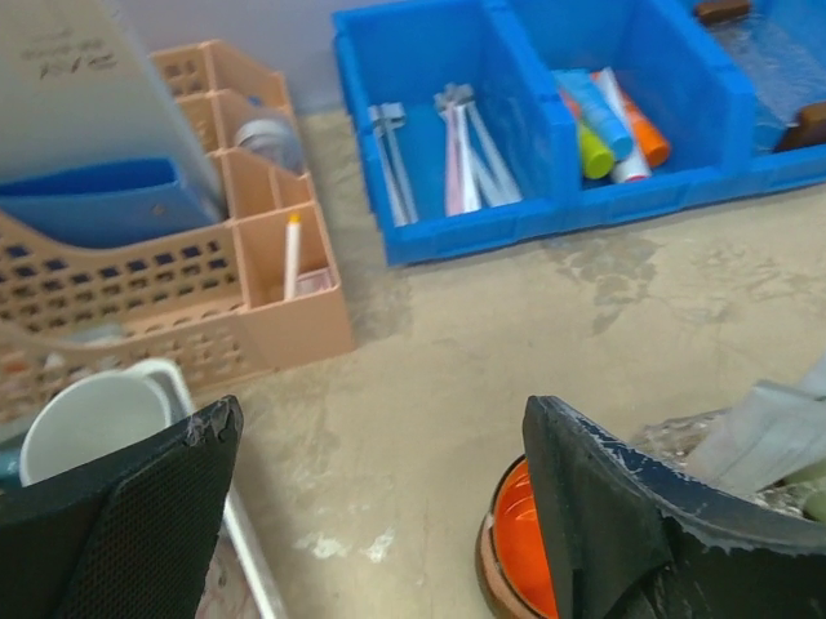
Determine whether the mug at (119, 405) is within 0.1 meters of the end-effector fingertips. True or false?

False

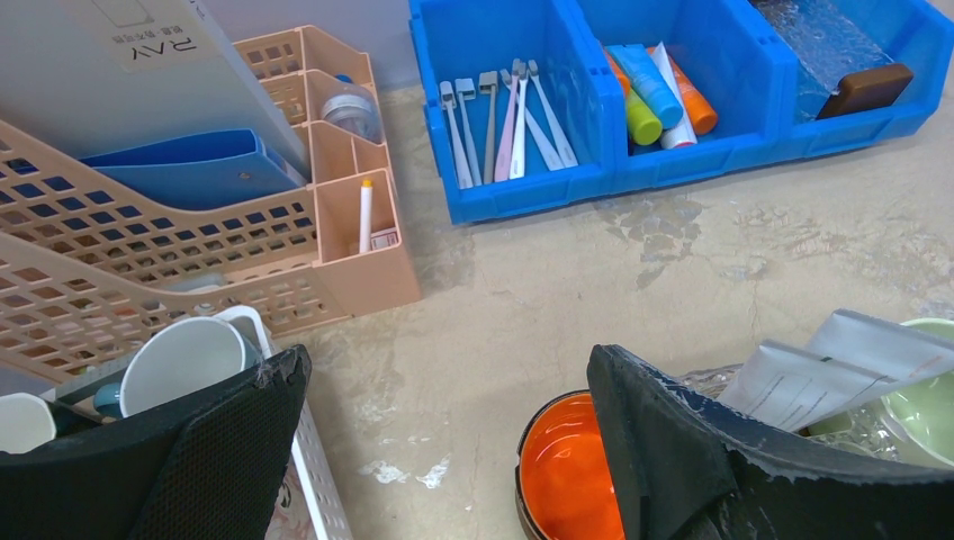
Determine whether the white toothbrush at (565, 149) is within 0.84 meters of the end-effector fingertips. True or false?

True

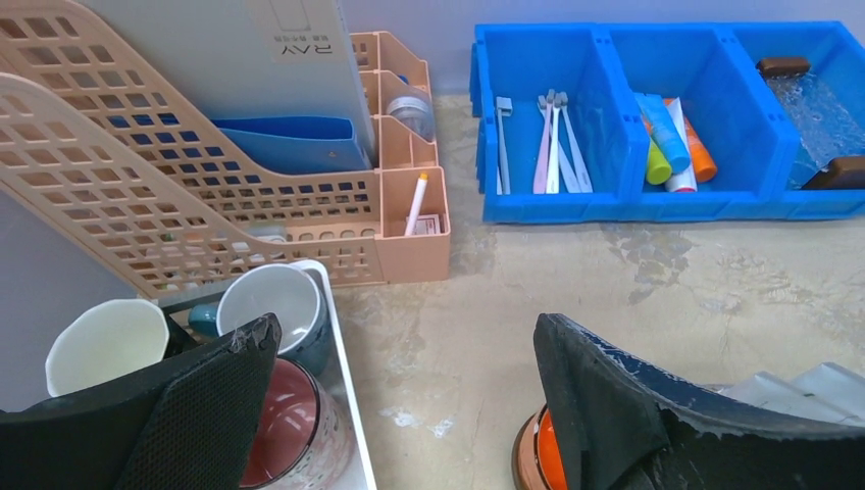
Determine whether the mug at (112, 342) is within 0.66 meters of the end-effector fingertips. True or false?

True

